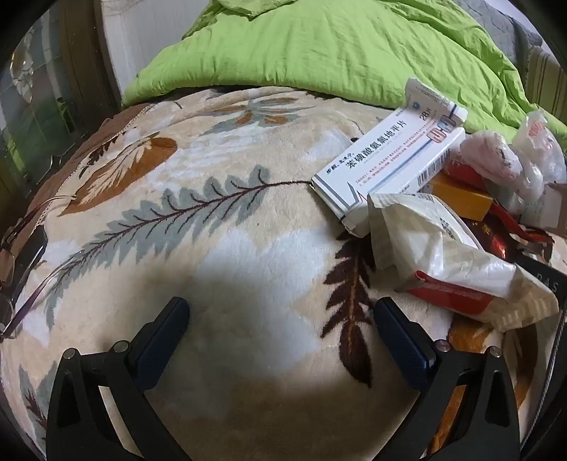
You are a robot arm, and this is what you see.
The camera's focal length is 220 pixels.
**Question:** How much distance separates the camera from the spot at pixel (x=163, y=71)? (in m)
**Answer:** 0.299 meters

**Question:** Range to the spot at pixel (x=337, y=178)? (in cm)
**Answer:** 13.0 centimeters

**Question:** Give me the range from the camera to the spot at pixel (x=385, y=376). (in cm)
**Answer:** 7.7 centimeters

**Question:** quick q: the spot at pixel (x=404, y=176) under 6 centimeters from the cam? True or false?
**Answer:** false

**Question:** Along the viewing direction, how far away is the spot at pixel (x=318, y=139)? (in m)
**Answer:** 0.173 meters

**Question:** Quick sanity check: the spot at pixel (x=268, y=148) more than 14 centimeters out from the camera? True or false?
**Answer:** true

